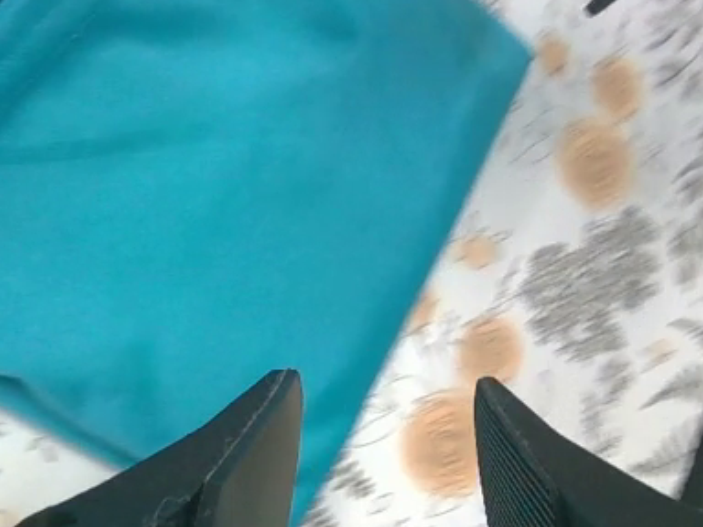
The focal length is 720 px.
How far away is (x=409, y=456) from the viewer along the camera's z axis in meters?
0.274

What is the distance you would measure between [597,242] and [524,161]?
0.050m

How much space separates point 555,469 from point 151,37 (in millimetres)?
213

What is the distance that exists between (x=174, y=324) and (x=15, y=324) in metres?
0.047

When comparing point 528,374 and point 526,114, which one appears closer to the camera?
point 528,374

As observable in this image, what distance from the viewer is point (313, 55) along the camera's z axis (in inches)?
10.86

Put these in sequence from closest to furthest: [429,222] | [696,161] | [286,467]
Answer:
[286,467] → [429,222] → [696,161]

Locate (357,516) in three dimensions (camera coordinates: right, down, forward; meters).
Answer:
(0.003, 0.095, 0.263)

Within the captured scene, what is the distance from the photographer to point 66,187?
235 millimetres

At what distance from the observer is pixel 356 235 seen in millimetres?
268

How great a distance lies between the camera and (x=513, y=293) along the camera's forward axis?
0.991 ft

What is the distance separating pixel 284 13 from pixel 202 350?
0.422 feet

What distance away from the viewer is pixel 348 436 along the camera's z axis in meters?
0.264

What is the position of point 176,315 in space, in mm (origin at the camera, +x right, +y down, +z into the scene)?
(-58, 18, 240)

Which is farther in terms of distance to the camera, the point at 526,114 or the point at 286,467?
the point at 526,114

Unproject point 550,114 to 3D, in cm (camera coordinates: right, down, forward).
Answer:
(9.0, -6.7, 32.4)

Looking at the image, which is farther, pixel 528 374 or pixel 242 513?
pixel 528 374

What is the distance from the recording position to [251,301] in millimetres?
251

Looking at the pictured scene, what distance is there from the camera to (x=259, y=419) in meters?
0.114

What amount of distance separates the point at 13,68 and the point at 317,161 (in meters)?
0.102

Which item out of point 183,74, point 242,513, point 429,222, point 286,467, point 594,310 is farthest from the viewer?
point 594,310

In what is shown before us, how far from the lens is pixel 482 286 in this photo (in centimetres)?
29.8
